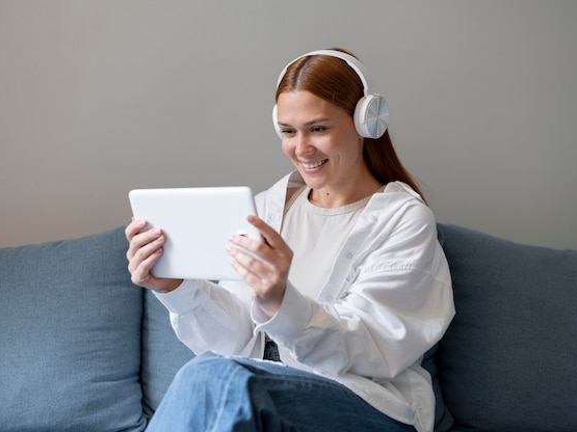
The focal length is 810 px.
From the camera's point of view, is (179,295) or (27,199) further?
(27,199)

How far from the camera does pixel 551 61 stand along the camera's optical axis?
220cm

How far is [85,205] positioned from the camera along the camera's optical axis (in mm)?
2294

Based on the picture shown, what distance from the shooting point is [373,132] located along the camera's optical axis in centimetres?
166

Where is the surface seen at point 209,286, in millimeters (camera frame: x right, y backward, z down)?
(-159, -1623, 141)

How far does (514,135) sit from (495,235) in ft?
0.94

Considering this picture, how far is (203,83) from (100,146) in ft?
1.12

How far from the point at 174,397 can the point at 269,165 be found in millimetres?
1144

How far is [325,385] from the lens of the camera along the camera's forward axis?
135 cm

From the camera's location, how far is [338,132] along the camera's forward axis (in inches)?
65.5

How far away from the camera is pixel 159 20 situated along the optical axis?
2243mm

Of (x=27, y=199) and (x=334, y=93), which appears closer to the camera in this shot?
(x=334, y=93)

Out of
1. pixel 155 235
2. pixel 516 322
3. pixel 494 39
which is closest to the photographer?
pixel 155 235

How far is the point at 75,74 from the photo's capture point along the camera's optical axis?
89.0 inches

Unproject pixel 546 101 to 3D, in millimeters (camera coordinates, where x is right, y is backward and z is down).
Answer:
(711, -2212, -317)

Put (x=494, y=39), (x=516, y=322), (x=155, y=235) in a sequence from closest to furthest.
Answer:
1. (x=155, y=235)
2. (x=516, y=322)
3. (x=494, y=39)

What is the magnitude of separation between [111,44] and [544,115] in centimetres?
122

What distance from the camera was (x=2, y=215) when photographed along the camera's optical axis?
230 centimetres

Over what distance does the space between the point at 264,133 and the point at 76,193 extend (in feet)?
1.84

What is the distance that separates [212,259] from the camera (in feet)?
4.56

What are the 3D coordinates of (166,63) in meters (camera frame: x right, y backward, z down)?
(-0.34, -2.26, -0.43)

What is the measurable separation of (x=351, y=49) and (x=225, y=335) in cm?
98

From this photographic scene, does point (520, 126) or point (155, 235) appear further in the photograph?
point (520, 126)
